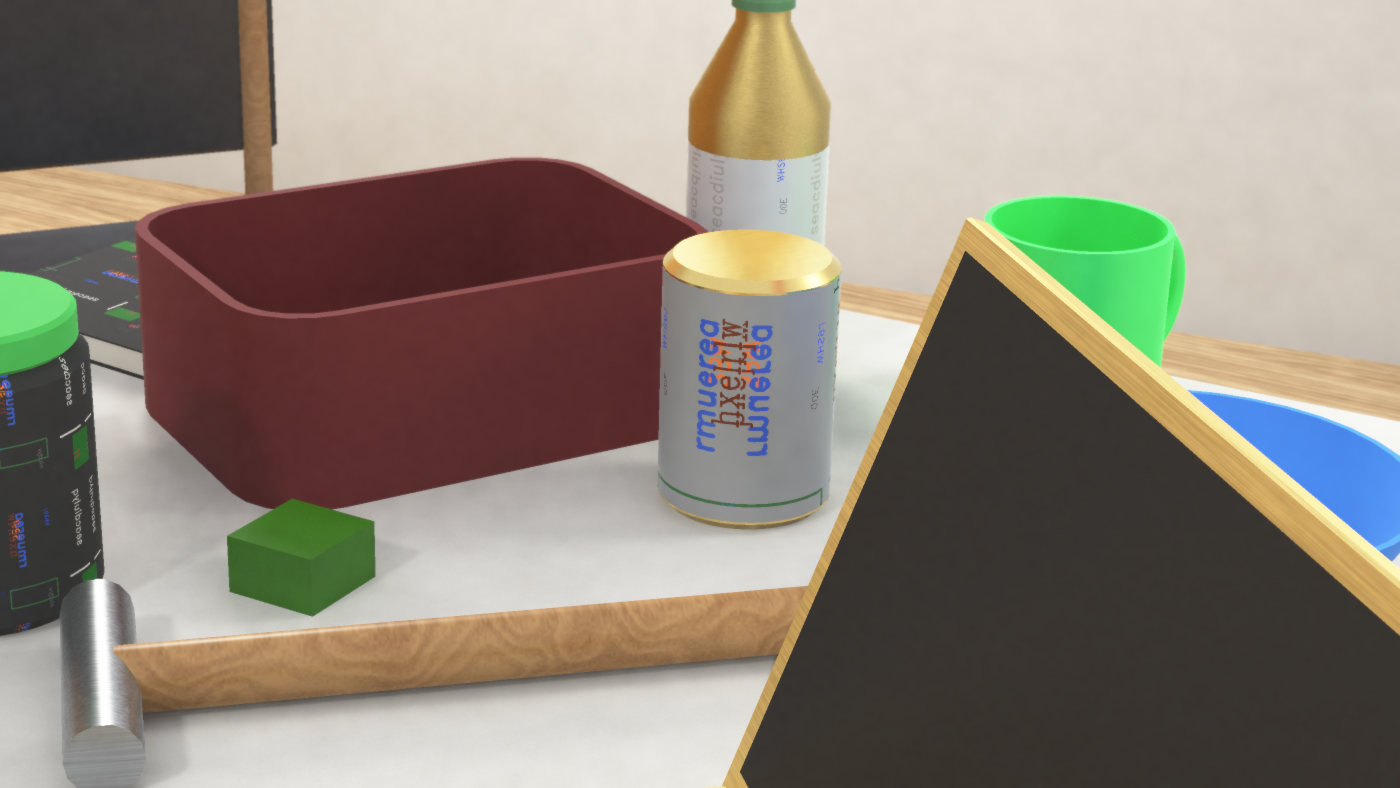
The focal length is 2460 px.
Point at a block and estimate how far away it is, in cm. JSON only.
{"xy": [301, 557], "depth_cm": 93.6}
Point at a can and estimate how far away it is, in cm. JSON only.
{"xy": [747, 377], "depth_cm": 99.8}
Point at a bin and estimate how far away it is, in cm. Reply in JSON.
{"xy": [409, 358], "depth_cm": 102.9}
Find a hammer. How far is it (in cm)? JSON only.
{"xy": [368, 659], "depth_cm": 87.4}
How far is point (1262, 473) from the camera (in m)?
0.58
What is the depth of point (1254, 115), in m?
3.42
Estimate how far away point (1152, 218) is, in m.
1.13
